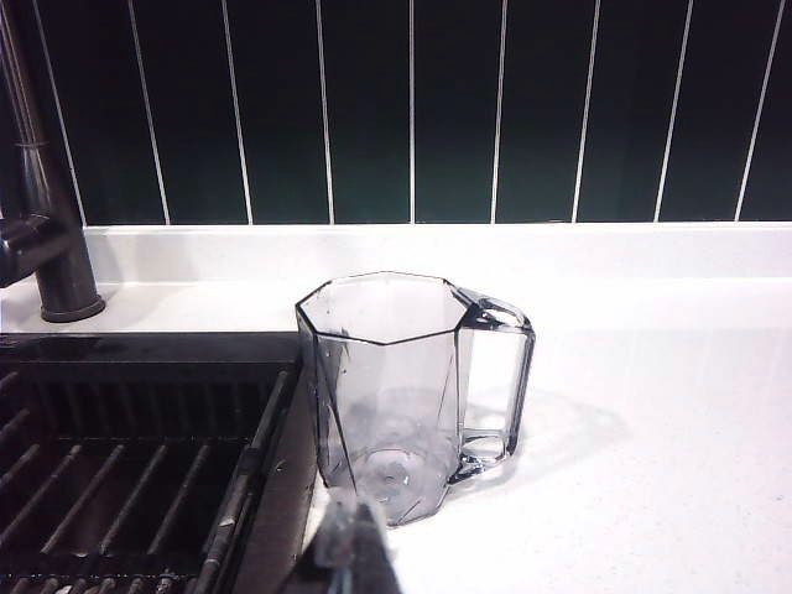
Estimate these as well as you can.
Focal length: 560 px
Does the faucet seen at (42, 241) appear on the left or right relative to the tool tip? left
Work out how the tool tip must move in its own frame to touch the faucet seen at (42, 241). left: 0.269 m, down: 0.107 m, forward: 0.316 m
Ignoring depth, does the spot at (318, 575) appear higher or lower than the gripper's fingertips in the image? lower
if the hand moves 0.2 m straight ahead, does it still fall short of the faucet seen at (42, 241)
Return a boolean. true
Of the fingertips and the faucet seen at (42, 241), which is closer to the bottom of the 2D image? the fingertips
